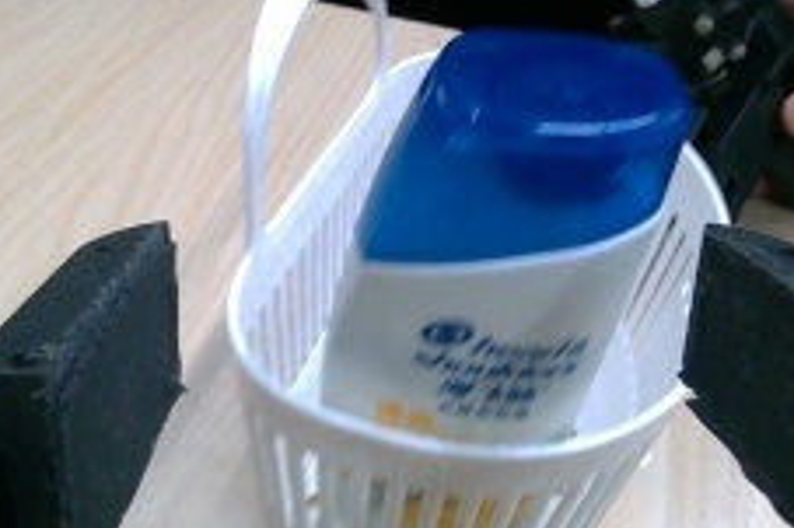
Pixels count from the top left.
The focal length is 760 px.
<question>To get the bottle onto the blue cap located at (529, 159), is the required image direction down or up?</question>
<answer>Up.</answer>
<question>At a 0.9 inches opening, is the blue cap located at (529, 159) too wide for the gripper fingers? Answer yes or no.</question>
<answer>Yes.</answer>
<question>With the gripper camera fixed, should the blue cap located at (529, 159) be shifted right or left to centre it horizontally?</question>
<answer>Left.</answer>
